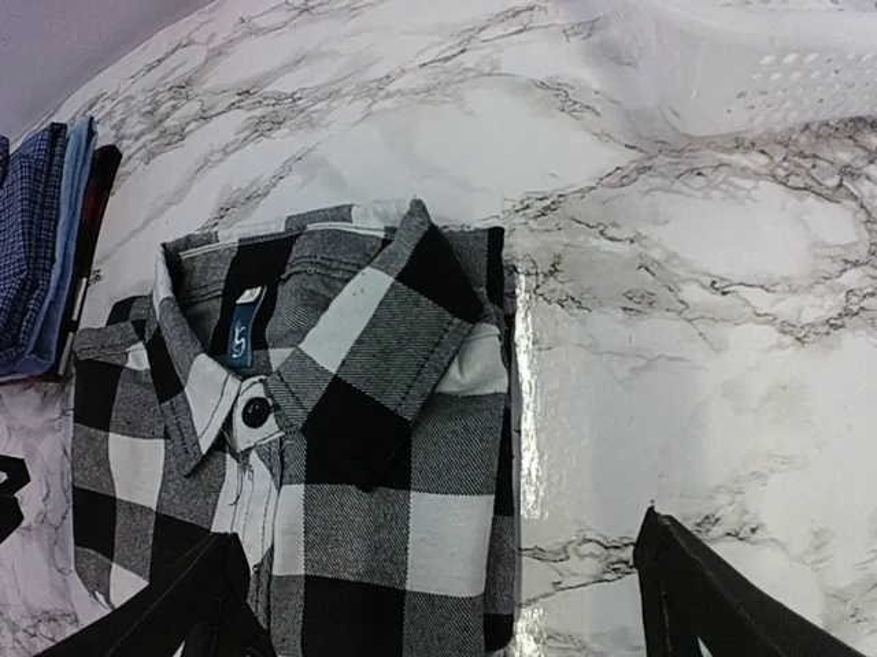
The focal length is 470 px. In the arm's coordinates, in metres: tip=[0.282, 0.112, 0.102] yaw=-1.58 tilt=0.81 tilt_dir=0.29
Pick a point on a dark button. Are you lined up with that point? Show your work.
Dark button: at (256, 409)
Where the gripper would land if lowered vertically: (480, 531)
Error right in the picture: about -0.084 m
Error up in the picture: about 0.043 m
Picture right, in the arm's axes = (cos(yaw), sin(yaw)) = (cos(-1.58), sin(-1.58)) = (-0.009, -1.000)
Picture up, in the arm's axes = (-sin(yaw), cos(yaw)) = (1.000, -0.009)
Move = error right * picture right + error up * picture up = -0.084 * (-0.009, -1.000) + 0.043 * (1.000, -0.009) = (0.044, 0.084) m
Goal = tip + move = (0.282, 0.112) + (0.044, 0.084) = (0.326, 0.196) m
Distance to move = sqrt(0.044^2 + 0.084^2) = 0.095 m
Lined up (within 0.02 m)? 0.095 >= 0.02, so no
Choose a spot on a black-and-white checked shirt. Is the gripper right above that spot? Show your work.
Black-and-white checked shirt: at (348, 448)
Where the gripper would land if lowered vertically: (480, 531)
Error right in the picture: about -0.043 m
Error up in the picture: about 0.029 m
Picture right, in the arm's axes = (cos(yaw), sin(yaw)) = (cos(-1.58), sin(-1.58)) = (-0.009, -1.000)
Picture up, in the arm's axes = (-sin(yaw), cos(yaw)) = (1.000, -0.009)
Move = error right * picture right + error up * picture up = -0.043 * (-0.009, -1.000) + 0.029 * (1.000, -0.009) = (0.029, 0.043) m
Goal = tip + move = (0.282, 0.112) + (0.029, 0.043) = (0.311, 0.155) m
Distance to move = sqrt(0.029^2 + 0.043^2) = 0.052 m
Lined up (within 0.02 m)? 0.052 >= 0.02, so no
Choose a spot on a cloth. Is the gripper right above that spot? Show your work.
Cloth: at (37, 359)
Where the gripper would land if lowered vertically: (480, 531)
Error right in the picture: about -0.317 m
Error up in the picture: about 0.080 m
Picture right, in the arm's axes = (cos(yaw), sin(yaw)) = (cos(-1.58), sin(-1.58)) = (-0.009, -1.000)
Picture up, in the arm's axes = (-sin(yaw), cos(yaw)) = (1.000, -0.009)
Move = error right * picture right + error up * picture up = -0.317 * (-0.009, -1.000) + 0.080 * (1.000, -0.009) = (0.083, 0.316) m
Goal = tip + move = (0.282, 0.112) + (0.083, 0.316) = (0.365, 0.428) m
Distance to move = sqrt(0.083^2 + 0.316^2) = 0.327 m
Lined up (within 0.02 m)? 0.327 >= 0.02, so no
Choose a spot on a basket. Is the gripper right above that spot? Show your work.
Basket: at (759, 65)
Where the gripper would land if lowered vertically: (480, 531)
Error right in the picture: about 0.155 m
Error up in the picture: about 0.195 m
Picture right, in the arm's axes = (cos(yaw), sin(yaw)) = (cos(-1.58), sin(-1.58)) = (-0.009, -1.000)
Picture up, in the arm's axes = (-sin(yaw), cos(yaw)) = (1.000, -0.009)
Move = error right * picture right + error up * picture up = 0.155 * (-0.009, -1.000) + 0.195 * (1.000, -0.009) = (0.194, -0.157) m
Goal = tip + move = (0.282, 0.112) + (0.194, -0.157) = (0.476, -0.045) m
Distance to move = sqrt(0.194^2 + (-0.157)^2) = 0.250 m
Lined up (within 0.02 m)? 0.250 >= 0.02, so no
